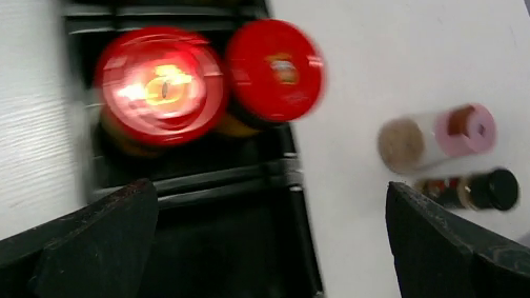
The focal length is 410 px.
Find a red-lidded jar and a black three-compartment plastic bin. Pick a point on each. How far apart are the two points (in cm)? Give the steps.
Red-lidded jar: at (160, 83), depth ≈ 22.0 cm
Black three-compartment plastic bin: at (230, 292), depth ≈ 35.4 cm
Offset across the image ≈ 16.1 cm
Depth offset = 35.4 - 22.0 = 13.4 cm
Straight-line distance = √(offset across the image² + depth offset²) = √(16.1² + 13.4²) = 20.9 cm
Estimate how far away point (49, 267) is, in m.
0.084
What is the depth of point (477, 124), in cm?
36.8
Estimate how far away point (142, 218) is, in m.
0.135
